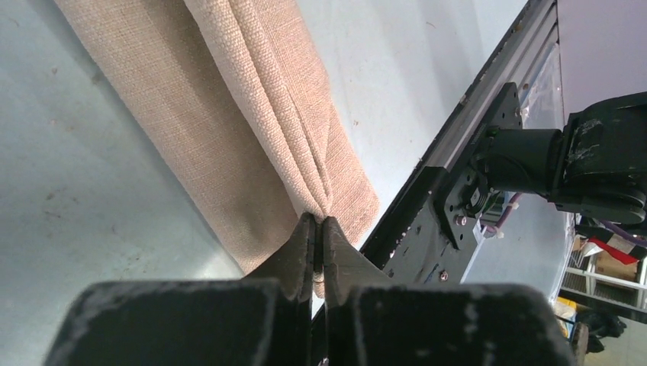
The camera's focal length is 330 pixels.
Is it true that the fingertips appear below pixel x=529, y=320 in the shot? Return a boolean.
False.
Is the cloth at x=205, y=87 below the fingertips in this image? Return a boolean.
False.
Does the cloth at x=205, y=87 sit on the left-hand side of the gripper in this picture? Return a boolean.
True
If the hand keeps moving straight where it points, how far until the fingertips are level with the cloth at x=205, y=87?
It's 3.7 centimeters.
